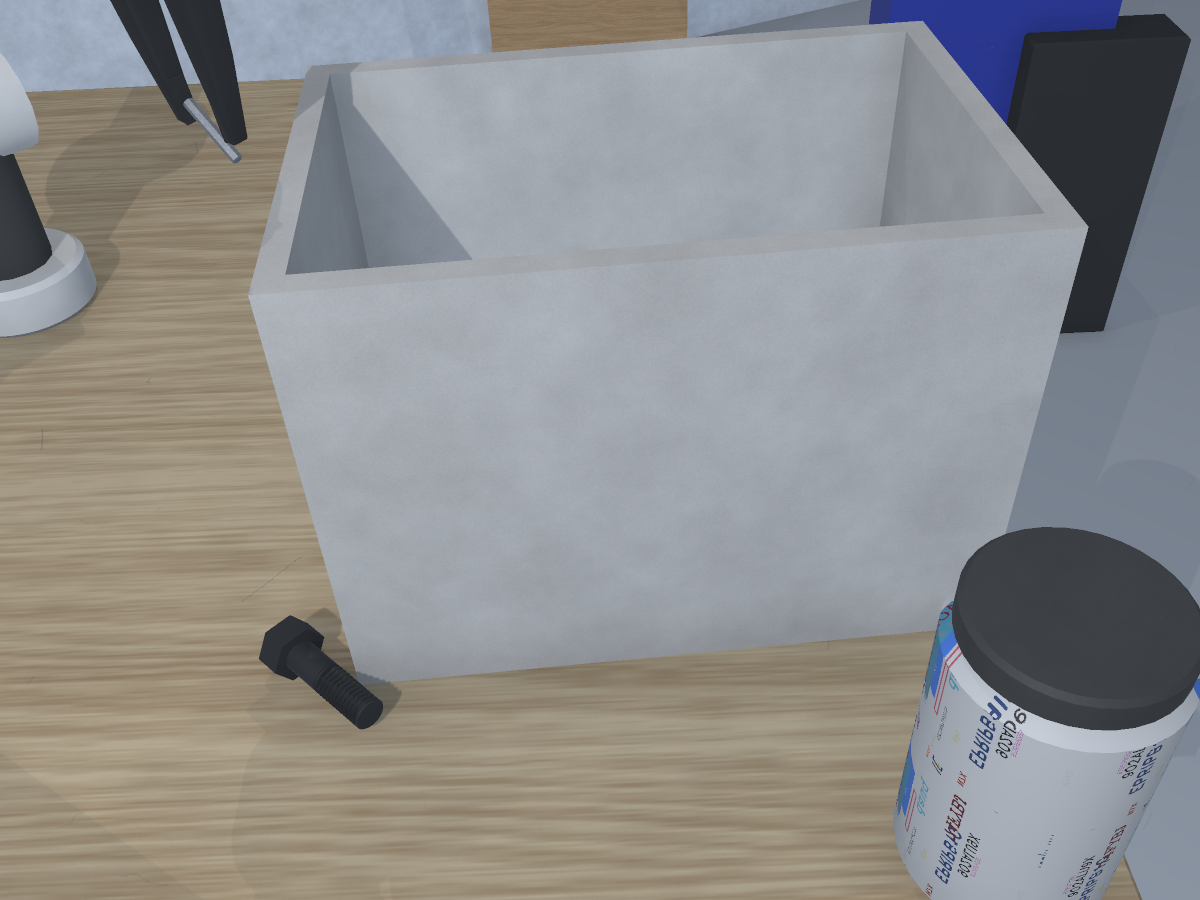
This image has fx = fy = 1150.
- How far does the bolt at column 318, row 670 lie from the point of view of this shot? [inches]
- 20.8 in
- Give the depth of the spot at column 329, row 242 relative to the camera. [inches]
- 19.8 in
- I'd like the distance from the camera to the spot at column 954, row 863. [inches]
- 16.7 in
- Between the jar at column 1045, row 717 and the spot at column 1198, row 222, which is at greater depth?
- The spot at column 1198, row 222
